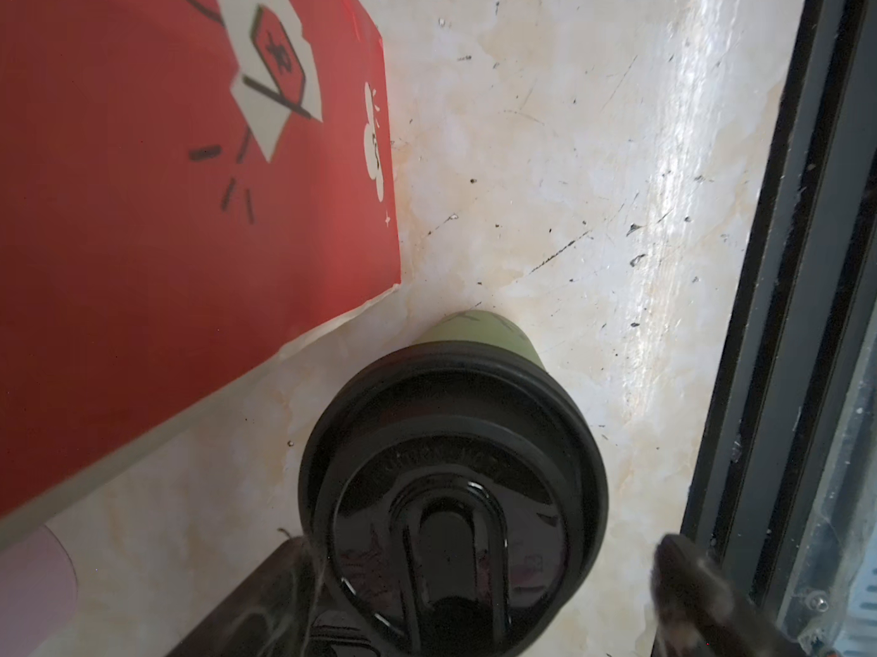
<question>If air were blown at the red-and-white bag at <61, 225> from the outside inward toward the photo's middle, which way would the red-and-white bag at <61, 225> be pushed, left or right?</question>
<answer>right</answer>
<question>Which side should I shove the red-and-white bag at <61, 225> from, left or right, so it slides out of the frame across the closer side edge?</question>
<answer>right</answer>
